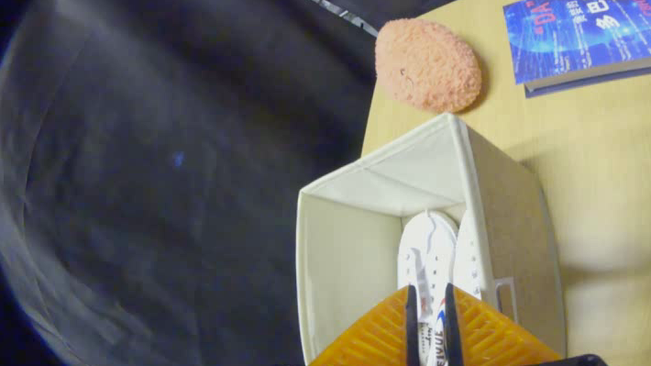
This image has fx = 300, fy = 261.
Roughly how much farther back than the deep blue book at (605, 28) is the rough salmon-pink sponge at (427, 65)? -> 0.162 m
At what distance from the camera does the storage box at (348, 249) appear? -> 0.327 m
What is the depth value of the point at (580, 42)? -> 0.208 m
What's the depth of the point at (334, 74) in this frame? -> 0.669 m
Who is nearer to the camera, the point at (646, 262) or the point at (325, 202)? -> the point at (646, 262)
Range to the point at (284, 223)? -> 0.628 m
